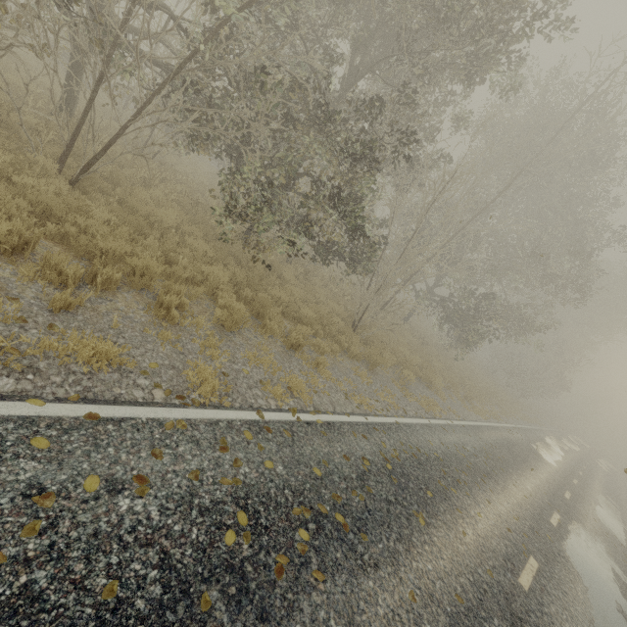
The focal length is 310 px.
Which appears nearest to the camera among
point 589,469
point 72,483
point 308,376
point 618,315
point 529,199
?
point 72,483

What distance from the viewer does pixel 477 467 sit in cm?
891

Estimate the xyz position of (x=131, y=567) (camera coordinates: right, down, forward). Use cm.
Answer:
(-138, 193, 238)

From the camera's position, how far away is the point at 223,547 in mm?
2916

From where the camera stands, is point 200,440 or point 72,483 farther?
point 200,440

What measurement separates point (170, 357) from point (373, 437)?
14.1ft

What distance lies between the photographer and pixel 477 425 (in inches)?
520

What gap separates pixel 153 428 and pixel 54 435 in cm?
89

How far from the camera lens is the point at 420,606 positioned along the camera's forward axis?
3.76m

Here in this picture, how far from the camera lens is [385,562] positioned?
3.96 metres

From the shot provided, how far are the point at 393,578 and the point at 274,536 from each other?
1729 mm

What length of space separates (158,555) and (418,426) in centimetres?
759

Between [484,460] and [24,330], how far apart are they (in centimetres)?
1155

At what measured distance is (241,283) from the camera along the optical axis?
8.89m

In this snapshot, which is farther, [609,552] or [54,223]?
[609,552]

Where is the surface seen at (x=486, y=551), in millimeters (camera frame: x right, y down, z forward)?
(3128, 4298, 5672)

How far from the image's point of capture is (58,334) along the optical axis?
3893 mm

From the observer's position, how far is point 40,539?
2.20 metres

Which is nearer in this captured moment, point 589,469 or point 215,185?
point 215,185

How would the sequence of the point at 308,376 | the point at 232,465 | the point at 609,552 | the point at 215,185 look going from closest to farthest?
the point at 232,465 → the point at 308,376 → the point at 609,552 → the point at 215,185

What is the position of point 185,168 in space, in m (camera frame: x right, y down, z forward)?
(-6.84, -7.73, 16.77)

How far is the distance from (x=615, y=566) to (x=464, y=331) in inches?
430

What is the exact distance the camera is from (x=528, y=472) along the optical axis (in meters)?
12.0
